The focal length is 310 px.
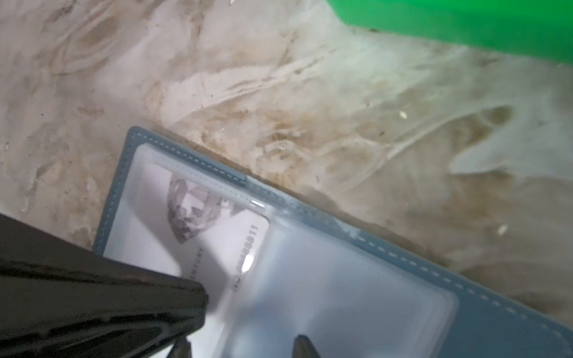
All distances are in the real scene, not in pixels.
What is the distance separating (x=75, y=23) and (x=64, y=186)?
0.08 m

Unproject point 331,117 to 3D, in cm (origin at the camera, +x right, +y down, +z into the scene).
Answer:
(1.4, -2.0, 10.9)

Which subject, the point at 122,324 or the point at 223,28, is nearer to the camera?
the point at 122,324

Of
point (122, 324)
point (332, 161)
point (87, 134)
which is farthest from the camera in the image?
point (87, 134)

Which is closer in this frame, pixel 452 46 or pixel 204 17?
pixel 452 46

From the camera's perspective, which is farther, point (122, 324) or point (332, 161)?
point (332, 161)

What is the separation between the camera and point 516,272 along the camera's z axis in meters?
0.10

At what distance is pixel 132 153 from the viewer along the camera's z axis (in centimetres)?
13.1

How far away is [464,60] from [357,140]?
0.119ft

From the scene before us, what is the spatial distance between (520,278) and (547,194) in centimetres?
2.2

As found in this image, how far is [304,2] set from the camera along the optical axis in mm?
113

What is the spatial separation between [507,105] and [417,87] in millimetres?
23

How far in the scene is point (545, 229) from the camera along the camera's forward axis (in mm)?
93

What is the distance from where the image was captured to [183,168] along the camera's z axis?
123mm

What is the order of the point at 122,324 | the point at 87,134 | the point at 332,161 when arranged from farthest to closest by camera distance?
the point at 87,134 → the point at 332,161 → the point at 122,324

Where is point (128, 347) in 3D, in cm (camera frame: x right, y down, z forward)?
(-5.1, 5.0, 9.2)

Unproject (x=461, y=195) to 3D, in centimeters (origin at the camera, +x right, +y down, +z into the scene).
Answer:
(5.0, 0.4, 9.8)

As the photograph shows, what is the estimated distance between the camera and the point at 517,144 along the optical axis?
0.10m

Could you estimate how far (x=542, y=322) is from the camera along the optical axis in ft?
0.30

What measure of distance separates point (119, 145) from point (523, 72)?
0.491 ft

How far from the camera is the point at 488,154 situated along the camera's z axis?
9.7 cm

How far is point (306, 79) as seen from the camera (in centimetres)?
11.2

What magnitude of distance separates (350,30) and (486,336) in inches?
3.74
